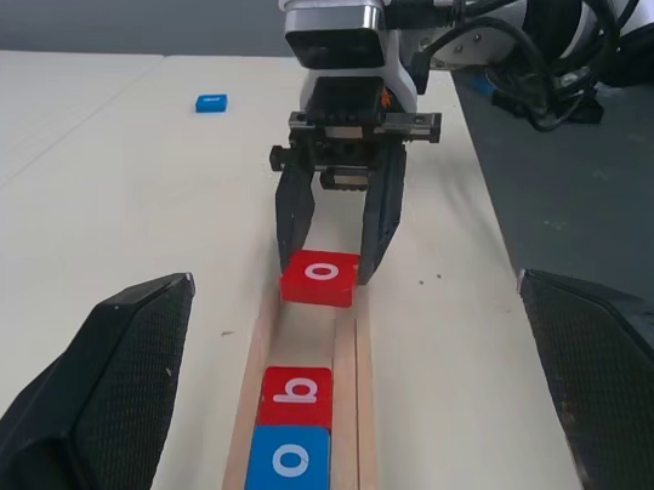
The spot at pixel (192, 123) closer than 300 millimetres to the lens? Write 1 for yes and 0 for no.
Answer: 0
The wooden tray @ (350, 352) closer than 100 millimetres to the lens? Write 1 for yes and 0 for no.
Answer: 0
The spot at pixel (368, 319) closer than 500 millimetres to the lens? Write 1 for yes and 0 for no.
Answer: 1
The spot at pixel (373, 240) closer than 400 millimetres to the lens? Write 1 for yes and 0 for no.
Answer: 1
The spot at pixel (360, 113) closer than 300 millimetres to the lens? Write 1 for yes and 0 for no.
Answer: 1
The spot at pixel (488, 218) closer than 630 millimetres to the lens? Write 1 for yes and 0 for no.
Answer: 1
